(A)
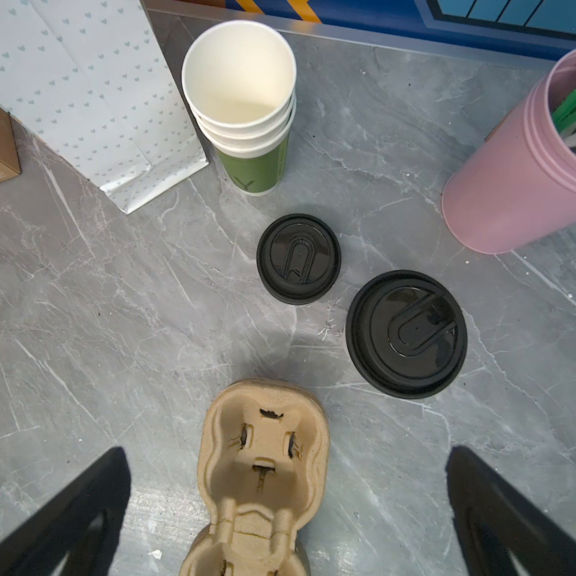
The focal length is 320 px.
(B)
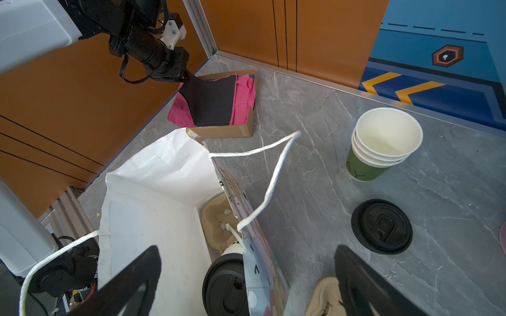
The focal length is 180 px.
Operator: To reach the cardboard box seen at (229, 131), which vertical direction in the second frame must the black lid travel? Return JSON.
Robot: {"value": "up"}
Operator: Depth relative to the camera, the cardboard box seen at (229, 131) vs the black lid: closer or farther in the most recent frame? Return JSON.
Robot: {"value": "farther"}
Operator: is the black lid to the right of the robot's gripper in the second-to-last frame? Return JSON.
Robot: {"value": true}
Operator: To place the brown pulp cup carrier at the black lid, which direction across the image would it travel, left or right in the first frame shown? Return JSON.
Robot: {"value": "right"}
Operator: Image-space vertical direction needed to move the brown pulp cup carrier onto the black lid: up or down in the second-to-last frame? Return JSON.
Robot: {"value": "up"}
